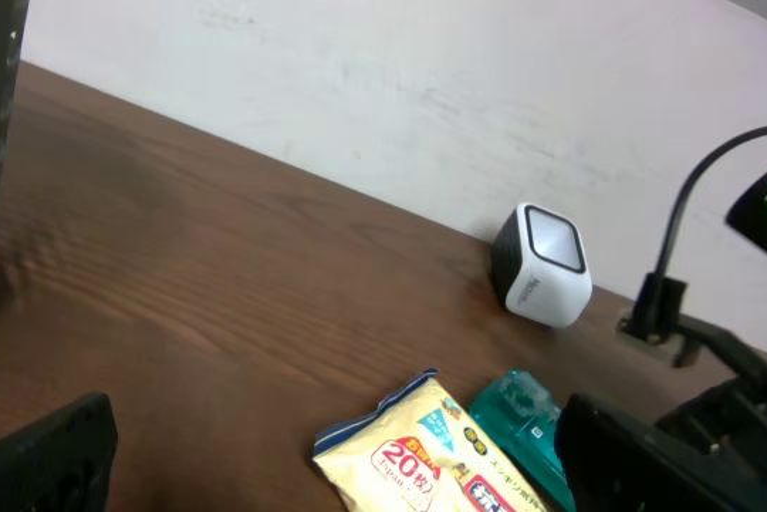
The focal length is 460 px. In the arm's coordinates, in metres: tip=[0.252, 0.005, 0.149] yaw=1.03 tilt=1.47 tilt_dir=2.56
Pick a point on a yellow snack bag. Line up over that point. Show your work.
Yellow snack bag: at (409, 457)
Where the gripper would land: below the image
Error right in the image ≈ 0.099 m
Error up in the image ≈ 0.094 m
Image right, in the arm's axes = (cos(yaw), sin(yaw)) = (cos(1.03), sin(1.03)) = (0.515, 0.857)
Image up, in the arm's axes = (-sin(yaw), cos(yaw)) = (-0.857, 0.515)
Move = error right × image right + error up × image up = 0.099 × (0.515, 0.857) + 0.094 × (-0.857, 0.515) = (-0.030, 0.133) m
Goal = tip + move = (0.252, 0.005) + (-0.030, 0.133) = (0.222, 0.138) m
Length of the move = √((-0.030)² + 0.133²) = 0.136 m
Lined up to begin with (within 0.02 m)? 0.136 ≥ 0.02, so no
